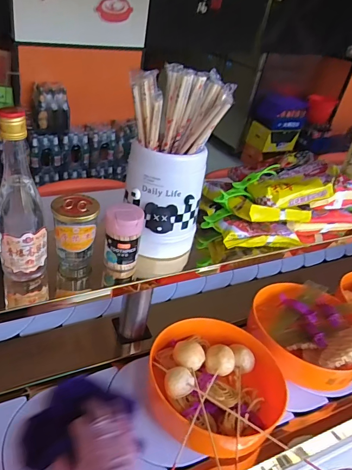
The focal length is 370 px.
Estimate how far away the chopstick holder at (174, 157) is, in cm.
51.5
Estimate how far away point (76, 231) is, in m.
0.462
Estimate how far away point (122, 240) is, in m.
0.469
